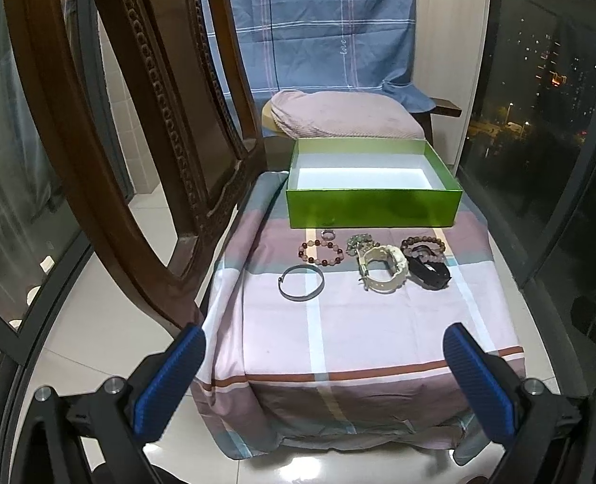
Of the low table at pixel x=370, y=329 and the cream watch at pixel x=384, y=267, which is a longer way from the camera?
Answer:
cream watch
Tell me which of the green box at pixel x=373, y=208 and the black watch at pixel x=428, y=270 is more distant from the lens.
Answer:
green box
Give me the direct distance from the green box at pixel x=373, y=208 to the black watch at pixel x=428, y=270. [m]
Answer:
0.133
